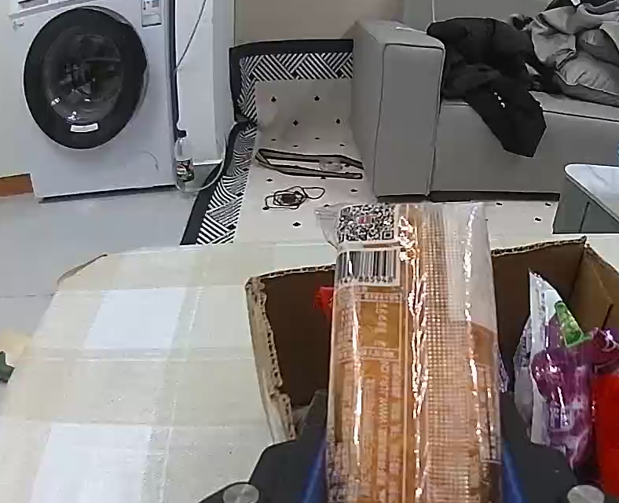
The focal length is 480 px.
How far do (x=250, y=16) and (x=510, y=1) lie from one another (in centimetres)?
152.2

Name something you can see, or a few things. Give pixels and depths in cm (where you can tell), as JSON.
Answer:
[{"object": "open cardboard box", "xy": [272, 330]}, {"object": "checked cloth", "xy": [115, 354], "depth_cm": 42.6}, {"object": "washing machine", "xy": [91, 78], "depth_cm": 220.4}, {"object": "long orange snack pack", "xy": [409, 401], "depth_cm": 10.3}]

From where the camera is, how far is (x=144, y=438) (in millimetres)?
343

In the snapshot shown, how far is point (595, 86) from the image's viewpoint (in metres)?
1.963

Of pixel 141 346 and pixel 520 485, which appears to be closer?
pixel 520 485

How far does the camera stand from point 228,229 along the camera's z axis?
2.058 metres

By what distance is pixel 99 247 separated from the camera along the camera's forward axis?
6.433 feet

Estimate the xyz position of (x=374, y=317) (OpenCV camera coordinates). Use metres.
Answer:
(0.016, 0.016, 0.117)

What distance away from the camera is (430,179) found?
2121 millimetres

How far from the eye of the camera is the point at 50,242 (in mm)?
2016

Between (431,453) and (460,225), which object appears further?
(460,225)

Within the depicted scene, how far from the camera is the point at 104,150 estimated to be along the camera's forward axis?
234.9cm

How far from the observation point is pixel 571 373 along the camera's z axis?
0.657 feet

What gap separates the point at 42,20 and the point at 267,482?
2.701 metres

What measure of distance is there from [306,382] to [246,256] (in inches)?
9.91

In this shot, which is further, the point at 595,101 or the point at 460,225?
the point at 595,101

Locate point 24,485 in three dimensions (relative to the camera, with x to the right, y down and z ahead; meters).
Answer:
(-0.233, 0.170, 0.296)

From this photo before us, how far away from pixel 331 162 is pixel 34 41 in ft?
5.938
